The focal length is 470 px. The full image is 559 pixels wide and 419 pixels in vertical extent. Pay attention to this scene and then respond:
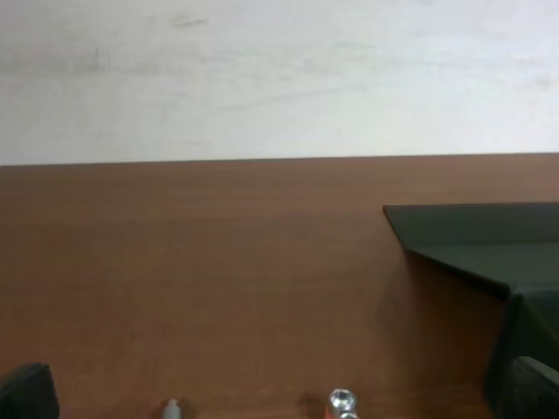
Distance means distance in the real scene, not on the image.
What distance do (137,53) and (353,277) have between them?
383 millimetres

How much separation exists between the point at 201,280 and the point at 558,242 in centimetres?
35.5

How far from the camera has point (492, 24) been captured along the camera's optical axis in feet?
1.952

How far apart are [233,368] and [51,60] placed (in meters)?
0.457

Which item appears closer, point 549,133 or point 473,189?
point 473,189

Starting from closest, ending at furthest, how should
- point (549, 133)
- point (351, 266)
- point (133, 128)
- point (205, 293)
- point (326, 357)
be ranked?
point (326, 357), point (205, 293), point (351, 266), point (133, 128), point (549, 133)

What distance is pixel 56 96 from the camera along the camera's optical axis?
0.599m

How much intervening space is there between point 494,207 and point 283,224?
0.803ft

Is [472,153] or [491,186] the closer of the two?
[491,186]

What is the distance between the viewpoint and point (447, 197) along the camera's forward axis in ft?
1.836

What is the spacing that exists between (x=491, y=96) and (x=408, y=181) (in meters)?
0.177

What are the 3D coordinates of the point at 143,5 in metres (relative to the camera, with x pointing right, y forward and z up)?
(-0.160, 0.558, 0.240)

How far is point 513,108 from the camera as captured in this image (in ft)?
2.129

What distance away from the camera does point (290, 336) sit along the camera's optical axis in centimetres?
35.6

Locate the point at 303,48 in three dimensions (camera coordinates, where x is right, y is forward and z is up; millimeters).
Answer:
(30, 593, 200)

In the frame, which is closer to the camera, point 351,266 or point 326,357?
point 326,357

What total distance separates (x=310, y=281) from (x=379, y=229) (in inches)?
4.65

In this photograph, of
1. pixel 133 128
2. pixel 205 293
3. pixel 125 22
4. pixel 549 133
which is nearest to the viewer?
pixel 205 293

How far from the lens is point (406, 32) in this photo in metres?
0.592

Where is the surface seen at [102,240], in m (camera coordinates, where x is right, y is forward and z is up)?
(-0.177, 0.474, -0.032)

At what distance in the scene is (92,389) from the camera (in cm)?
31.1

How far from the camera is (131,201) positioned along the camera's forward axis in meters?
0.546

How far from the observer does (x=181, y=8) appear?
56.1 centimetres
